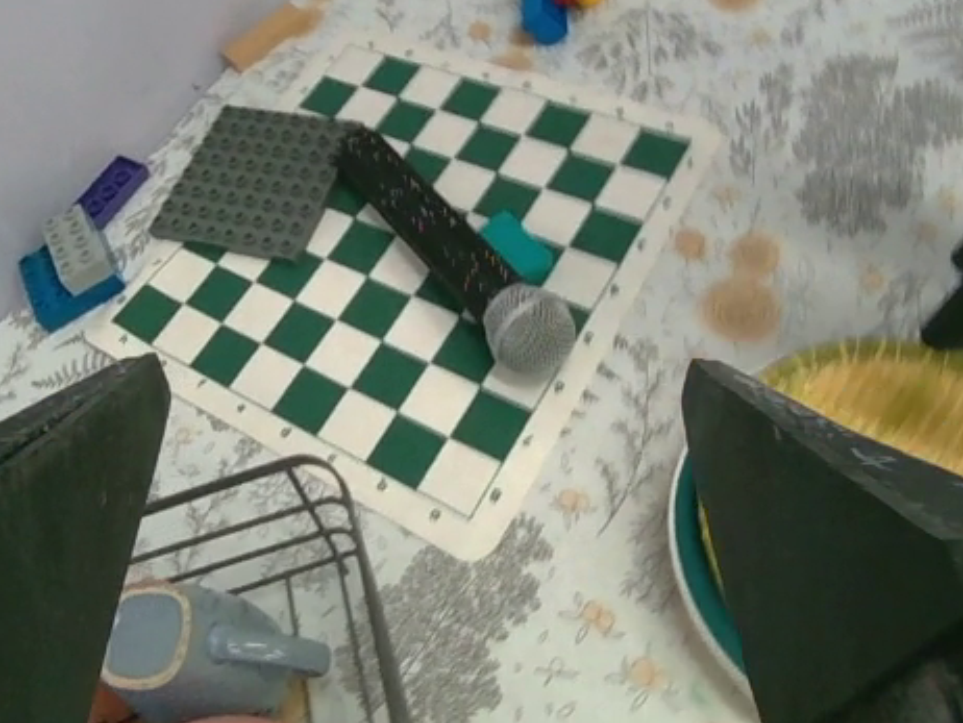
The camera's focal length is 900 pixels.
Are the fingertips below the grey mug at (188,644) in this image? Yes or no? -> No.
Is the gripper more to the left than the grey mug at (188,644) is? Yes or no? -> no
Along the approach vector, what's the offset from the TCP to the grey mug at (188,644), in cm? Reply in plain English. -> The approach depth from the fingertips to the grey mug at (188,644) is about 4.0 cm.
